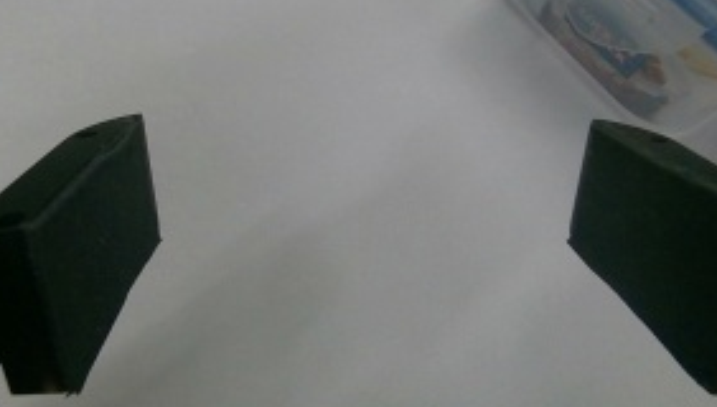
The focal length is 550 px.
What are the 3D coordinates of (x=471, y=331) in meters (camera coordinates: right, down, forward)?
(0.029, 0.033, 0.146)

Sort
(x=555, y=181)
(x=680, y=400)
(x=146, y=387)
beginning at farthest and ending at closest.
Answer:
(x=555, y=181) > (x=680, y=400) > (x=146, y=387)

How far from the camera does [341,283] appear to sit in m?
0.145

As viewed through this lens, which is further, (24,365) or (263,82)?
(263,82)

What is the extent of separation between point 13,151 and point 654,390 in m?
0.179

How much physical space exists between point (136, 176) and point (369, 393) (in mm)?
78

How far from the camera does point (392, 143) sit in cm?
16.6

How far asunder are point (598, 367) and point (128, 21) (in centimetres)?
16.7

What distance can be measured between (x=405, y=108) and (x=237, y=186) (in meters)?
0.058

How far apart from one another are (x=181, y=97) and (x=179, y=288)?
0.057 metres

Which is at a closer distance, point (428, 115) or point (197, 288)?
point (197, 288)

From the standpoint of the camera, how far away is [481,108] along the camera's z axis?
17.7cm

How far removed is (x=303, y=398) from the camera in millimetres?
132

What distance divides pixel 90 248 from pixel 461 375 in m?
0.097

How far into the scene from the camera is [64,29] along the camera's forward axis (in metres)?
0.161

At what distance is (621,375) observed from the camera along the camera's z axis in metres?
0.149

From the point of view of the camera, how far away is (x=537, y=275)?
156 millimetres

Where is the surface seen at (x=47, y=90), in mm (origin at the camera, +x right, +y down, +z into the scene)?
(-89, -32, 151)

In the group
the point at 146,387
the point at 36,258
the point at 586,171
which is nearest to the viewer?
the point at 36,258

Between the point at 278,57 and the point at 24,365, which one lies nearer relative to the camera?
the point at 24,365

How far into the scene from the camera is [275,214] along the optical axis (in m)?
0.149

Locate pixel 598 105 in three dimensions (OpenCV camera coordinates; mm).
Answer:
(80, -33, 186)

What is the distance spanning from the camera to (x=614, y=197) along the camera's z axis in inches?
3.85
